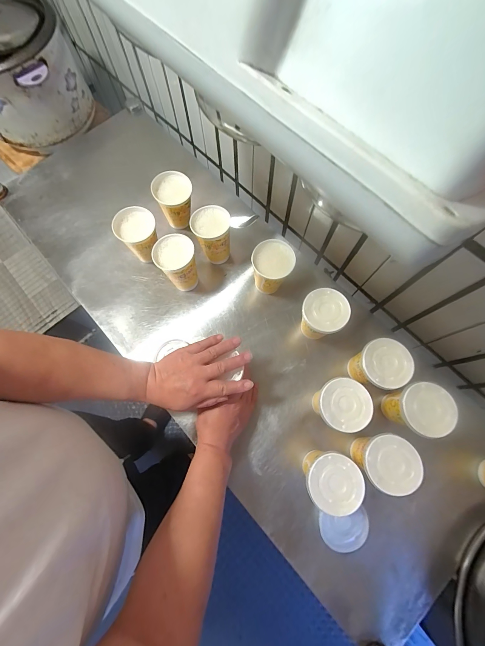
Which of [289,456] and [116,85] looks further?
[116,85]

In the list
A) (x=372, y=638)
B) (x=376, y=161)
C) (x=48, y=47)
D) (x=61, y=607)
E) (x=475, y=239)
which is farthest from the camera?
(x=48, y=47)

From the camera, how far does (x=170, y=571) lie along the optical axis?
302mm

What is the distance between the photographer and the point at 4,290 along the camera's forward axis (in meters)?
1.222

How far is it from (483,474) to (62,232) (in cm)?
94.7

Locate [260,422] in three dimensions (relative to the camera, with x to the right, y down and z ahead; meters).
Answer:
(0.034, 0.184, 0.504)

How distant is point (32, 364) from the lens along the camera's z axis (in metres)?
0.319

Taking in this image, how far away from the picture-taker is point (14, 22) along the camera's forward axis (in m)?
0.596

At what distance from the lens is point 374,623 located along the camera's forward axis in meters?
0.418

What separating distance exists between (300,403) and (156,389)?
26.7cm

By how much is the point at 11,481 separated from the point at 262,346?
40.0 cm

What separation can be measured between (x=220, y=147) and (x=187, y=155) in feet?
0.281

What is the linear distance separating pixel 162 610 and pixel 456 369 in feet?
1.980

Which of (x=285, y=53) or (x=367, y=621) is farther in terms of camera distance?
(x=367, y=621)

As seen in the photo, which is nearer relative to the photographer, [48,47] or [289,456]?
[289,456]

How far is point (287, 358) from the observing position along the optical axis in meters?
0.534

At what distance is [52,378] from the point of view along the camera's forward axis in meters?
0.333

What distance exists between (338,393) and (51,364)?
1.282 feet

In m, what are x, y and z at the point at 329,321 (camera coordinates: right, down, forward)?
(0.144, -0.002, 0.454)

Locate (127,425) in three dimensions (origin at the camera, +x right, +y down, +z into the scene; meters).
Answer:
(-0.465, 0.413, 1.103)

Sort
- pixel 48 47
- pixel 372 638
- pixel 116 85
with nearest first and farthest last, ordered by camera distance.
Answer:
pixel 372 638, pixel 48 47, pixel 116 85

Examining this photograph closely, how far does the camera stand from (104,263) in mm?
605

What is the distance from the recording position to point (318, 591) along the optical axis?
43.8 centimetres
